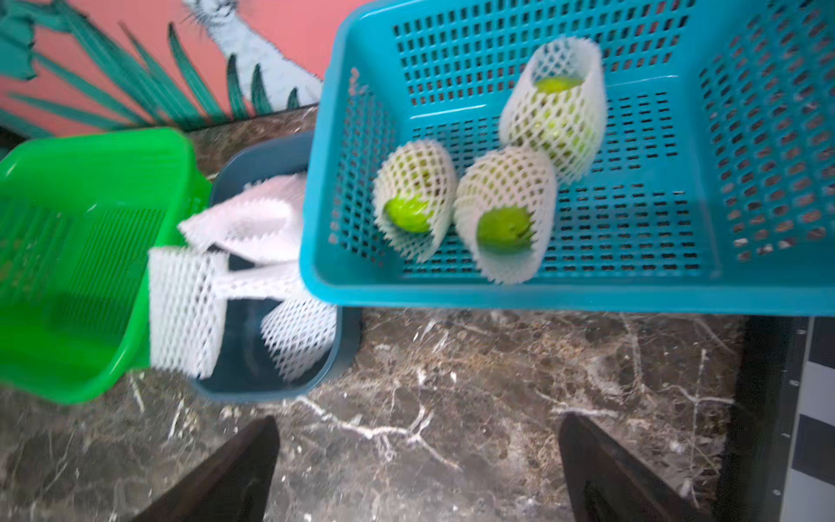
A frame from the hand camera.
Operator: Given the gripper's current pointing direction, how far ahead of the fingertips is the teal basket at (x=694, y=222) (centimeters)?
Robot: 17.9 cm
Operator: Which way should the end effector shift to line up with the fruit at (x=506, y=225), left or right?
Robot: Right
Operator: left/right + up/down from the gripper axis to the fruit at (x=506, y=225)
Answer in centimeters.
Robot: Right by 6.4 cm, up by 2.0 cm
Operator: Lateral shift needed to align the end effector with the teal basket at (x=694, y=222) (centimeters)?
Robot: Right by 23.8 cm
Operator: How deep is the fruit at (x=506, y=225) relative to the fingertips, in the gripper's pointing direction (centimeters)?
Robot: 13.7 cm
